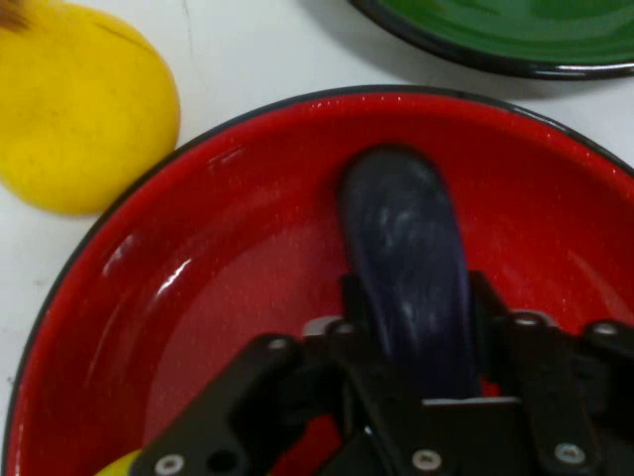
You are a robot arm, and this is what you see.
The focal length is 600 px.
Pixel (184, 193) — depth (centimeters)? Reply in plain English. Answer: The camera sees pixel (184, 193) at a depth of 20.9 centimeters.
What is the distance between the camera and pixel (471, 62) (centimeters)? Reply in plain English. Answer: From where the picture was taken, pixel (471, 62) is about 20.4 centimeters away.
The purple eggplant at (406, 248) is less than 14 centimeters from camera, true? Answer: no
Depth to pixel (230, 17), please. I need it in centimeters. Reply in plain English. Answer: Measured from the camera, pixel (230, 17) is 24.4 centimeters away.
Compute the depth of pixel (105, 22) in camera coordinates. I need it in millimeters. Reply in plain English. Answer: The camera is separated from pixel (105, 22) by 195 millimeters.
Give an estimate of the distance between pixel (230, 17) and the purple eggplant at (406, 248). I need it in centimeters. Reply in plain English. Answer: The distance of pixel (230, 17) from the purple eggplant at (406, 248) is about 12.6 centimeters.
